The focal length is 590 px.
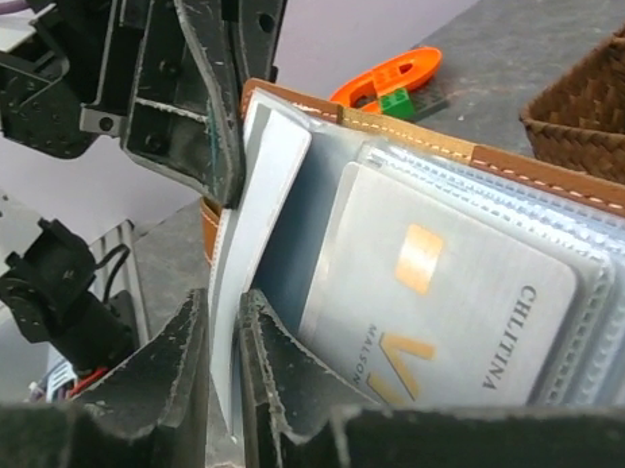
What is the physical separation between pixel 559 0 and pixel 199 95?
61.7cm

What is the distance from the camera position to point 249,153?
6.85 inches

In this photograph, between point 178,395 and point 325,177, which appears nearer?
point 178,395

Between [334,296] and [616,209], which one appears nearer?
[616,209]

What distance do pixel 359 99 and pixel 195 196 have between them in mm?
297

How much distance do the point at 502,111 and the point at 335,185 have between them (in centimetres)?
48.9

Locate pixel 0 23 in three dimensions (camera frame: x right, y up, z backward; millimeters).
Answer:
(-196, 133, -341)

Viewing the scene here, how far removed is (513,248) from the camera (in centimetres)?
9.8

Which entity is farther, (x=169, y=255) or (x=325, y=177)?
(x=169, y=255)

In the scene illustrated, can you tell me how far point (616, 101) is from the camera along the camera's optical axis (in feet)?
1.477

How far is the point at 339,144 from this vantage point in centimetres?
13.5

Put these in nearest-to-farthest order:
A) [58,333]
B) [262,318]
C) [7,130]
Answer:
[262,318], [7,130], [58,333]

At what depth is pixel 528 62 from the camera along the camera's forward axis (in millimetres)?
626

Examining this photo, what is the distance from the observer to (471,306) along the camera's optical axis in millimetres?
104

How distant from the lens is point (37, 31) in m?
0.307

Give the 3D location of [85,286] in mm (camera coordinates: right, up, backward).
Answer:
(-210, -49, -516)

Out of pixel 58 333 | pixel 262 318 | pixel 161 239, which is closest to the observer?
pixel 262 318

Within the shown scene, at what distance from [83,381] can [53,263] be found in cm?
13.3

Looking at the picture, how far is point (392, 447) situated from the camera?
0.035 meters

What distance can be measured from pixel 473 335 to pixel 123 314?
0.567 m

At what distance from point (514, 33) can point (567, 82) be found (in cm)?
30.4

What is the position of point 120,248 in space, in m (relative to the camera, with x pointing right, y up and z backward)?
(-0.255, -0.020, -0.747)

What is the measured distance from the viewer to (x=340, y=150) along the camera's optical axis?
13.4 cm
